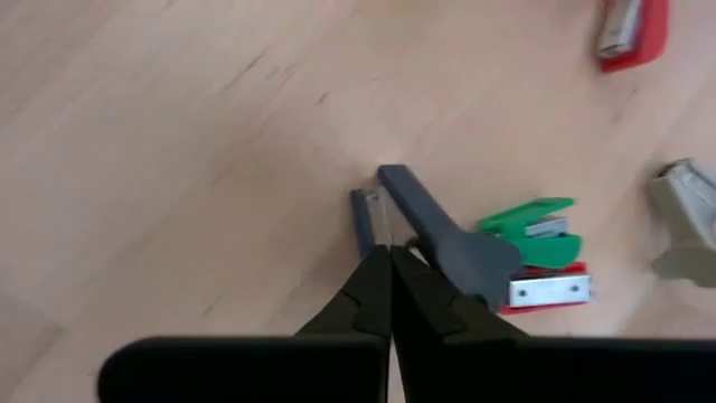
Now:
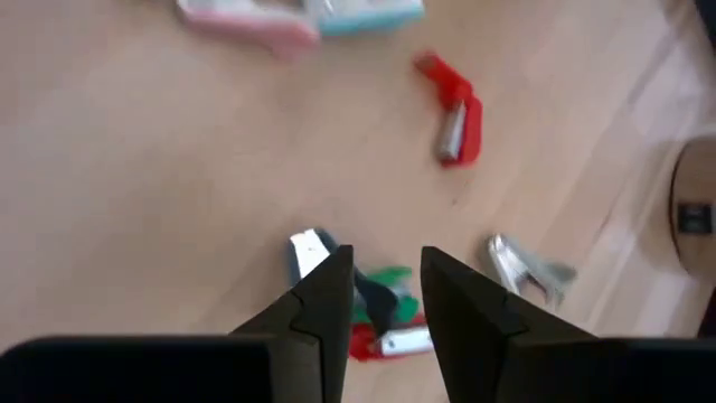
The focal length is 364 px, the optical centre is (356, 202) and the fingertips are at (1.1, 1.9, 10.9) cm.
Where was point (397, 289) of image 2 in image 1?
[541, 226]
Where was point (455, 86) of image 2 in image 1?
out of view
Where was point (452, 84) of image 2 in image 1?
out of view
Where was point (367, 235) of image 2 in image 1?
[496, 166]
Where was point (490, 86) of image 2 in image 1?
out of view
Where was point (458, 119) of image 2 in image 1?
[631, 2]
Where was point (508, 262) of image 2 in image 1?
[696, 197]
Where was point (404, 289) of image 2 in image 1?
[556, 223]
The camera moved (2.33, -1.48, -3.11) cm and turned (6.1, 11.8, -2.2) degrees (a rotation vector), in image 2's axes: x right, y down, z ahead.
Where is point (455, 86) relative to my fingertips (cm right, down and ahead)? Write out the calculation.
In image 1: out of view, so can't triangulate
Estimated depth ~ 19.5 cm
Right of the camera = (x - centre x) * depth / focal length = (455 - 356) * 19.5 / 364 = 5.3 cm
Down from the camera = (y - centre y) * depth / focal length = (86 - 202) * 19.5 / 364 = -6.2 cm
Offset = (right, down, depth) - fingertips = (5.3, -6.2, 19.5) - (1.1, 1.9, 10.9) = (4.2, -8.1, 8.6) cm
Would closing now pinch that exact spot? no
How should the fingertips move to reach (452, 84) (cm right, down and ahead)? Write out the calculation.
In image 1: out of view, so can't triangulate
Estimated depth ~ 19.6 cm
Right of the camera = (x - centre x) * depth / focal length = (452 - 356) * 19.6 / 364 = 5.2 cm
Down from the camera = (y - centre y) * depth / focal length = (84 - 202) * 19.6 / 364 = -6.4 cm
Offset = (right, down, depth) - fingertips = (5.2, -6.4, 19.6) - (1.1, 1.9, 10.9) = (4.1, -8.3, 8.7) cm
Would closing now pinch that exact spot? no
